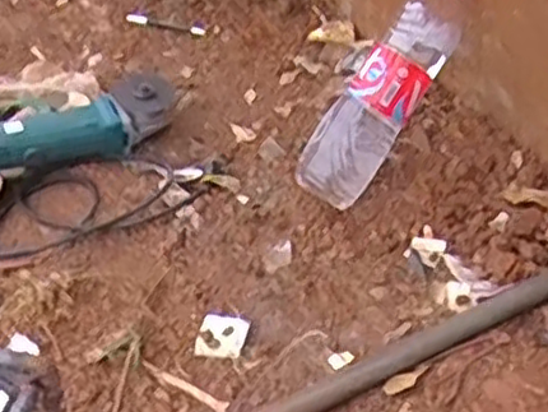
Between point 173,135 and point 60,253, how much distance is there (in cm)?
24.4

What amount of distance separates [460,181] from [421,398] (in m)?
0.334

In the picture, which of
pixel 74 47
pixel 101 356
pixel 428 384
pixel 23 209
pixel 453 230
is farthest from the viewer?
pixel 74 47

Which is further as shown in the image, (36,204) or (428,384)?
(36,204)

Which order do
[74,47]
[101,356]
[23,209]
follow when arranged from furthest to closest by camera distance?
[74,47] > [23,209] > [101,356]

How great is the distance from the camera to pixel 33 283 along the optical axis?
95.5 cm

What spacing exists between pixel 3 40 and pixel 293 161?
0.620m

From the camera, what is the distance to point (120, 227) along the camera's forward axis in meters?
1.040

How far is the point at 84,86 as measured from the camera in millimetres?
1221

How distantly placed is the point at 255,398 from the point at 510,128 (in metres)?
0.472

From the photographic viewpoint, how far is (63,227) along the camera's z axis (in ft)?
3.446

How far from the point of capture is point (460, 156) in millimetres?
1053

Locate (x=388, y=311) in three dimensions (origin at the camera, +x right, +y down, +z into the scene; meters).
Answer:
(0.118, 0.109, 0.870)

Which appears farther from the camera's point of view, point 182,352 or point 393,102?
point 393,102

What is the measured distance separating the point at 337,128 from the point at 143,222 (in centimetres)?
26.0

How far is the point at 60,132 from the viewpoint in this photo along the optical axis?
3.586 ft

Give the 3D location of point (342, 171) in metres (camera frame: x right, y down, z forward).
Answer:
(0.081, -0.041, 0.998)

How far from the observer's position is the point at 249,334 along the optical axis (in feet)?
2.895

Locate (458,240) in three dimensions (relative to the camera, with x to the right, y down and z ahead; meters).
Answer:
(0.209, 0.039, 0.947)

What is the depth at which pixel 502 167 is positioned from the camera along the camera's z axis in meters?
1.017

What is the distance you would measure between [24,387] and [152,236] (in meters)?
0.619

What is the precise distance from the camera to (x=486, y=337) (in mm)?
818

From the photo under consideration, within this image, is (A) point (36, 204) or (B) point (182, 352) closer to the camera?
(B) point (182, 352)
